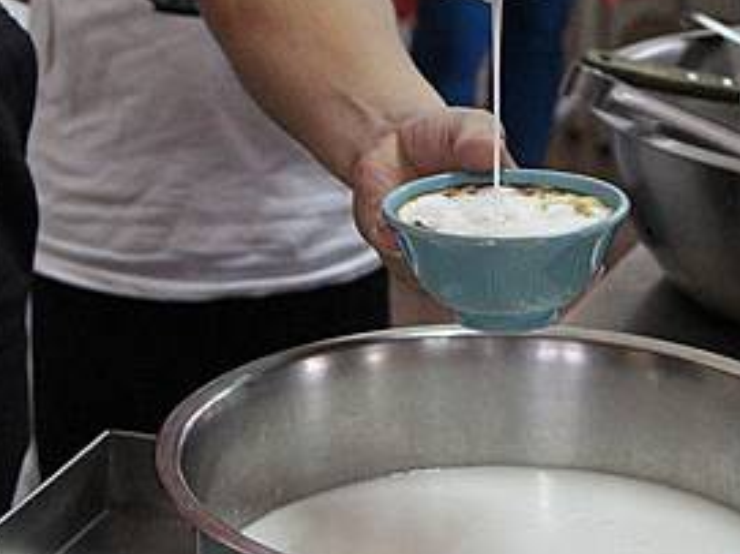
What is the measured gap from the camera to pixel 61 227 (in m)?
1.93

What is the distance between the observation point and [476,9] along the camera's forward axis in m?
2.81

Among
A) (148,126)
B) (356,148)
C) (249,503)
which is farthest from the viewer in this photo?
(148,126)

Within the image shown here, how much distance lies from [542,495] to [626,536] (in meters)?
0.06

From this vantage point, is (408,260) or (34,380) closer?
(408,260)

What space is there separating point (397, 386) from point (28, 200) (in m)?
0.47

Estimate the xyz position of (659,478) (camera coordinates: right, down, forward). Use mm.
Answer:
(146, 102, 1090)

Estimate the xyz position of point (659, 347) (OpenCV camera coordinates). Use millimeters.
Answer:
(145, 36, 1081)

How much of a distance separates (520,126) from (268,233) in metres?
1.71

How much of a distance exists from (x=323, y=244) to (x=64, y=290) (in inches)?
9.5

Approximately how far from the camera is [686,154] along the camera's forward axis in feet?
4.34

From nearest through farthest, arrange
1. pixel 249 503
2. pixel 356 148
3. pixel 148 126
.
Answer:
pixel 249 503 → pixel 356 148 → pixel 148 126

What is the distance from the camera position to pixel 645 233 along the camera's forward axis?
140 centimetres

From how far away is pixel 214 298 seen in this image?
1870 mm

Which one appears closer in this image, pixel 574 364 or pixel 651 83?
pixel 574 364

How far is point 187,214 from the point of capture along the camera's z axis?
1853 millimetres

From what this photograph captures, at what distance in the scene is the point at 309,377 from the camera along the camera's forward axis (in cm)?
107

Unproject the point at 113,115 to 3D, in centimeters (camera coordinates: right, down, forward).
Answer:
(-22, -14, 188)

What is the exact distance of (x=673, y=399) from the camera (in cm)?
107

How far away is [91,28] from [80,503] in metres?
0.81

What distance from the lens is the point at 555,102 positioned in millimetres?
3594

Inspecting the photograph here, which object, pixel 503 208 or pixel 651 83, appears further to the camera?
pixel 651 83

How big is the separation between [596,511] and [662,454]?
5 cm
